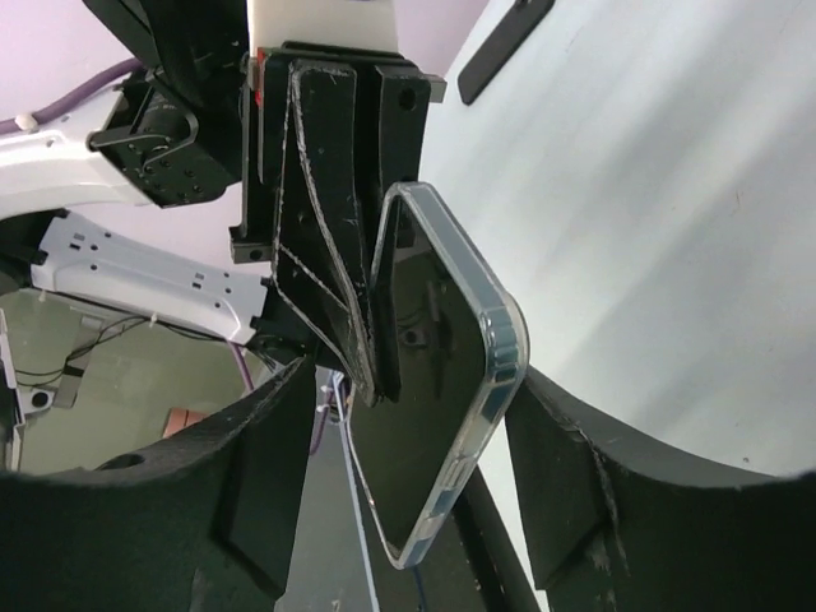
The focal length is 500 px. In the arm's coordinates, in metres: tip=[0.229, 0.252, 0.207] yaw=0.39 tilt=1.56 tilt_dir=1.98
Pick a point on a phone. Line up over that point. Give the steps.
Phone: pixel (463, 344)
Spot straight below the gripper: (419, 369)
Offset right in the image ≈ 0.029 m
Offset up in the image ≈ -0.010 m (as if seen from straight overhead; perspective puts the point's pixel above the landing spot)
Image right, in the arm's axes = (cos(yaw), sin(yaw)) = (cos(0.39), sin(0.39)) = (0.925, 0.380)
Image up, in the arm's axes = (-sin(yaw), cos(yaw)) = (-0.380, 0.925)
Move = offset right × image right + offset up × image up = 0.029 × (0.925, 0.380) + (-0.010) × (-0.380, 0.925) = (0.031, 0.002) m
New position = tip + move = (0.229, 0.252) + (0.031, 0.002) = (0.260, 0.254) m
Distance to move = √(0.031² + 0.002²) = 0.031 m
Already lined up (within 0.02 m)? 0.031 ≥ 0.02, so no
